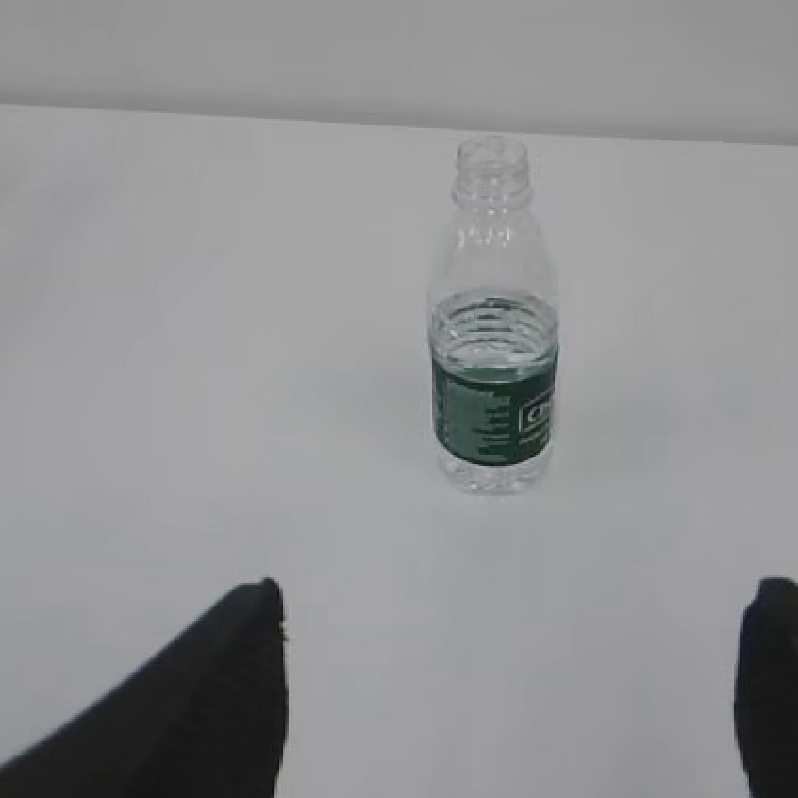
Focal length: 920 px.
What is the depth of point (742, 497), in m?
0.486
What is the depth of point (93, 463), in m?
0.491
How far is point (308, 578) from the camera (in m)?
0.443
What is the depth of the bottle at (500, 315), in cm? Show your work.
True size ≈ 5.9 cm
Edges: (429, 315), (557, 315)
Size in the image = 557 - 429 = 128 px
Depth = focal length * true size / size in the image = 920 * 5.9 / 128 = 42.4 cm
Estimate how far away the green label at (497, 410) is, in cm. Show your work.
True size ≈ 5.8 cm
Edges: (434, 413), (551, 409)
Size in the image = sqrt((551 - 434)^2 + (413 - 409)^2) = 117 px
Depth = focal length * true size / size in the image = 920 * 5.8 / 117 = 45.6 cm
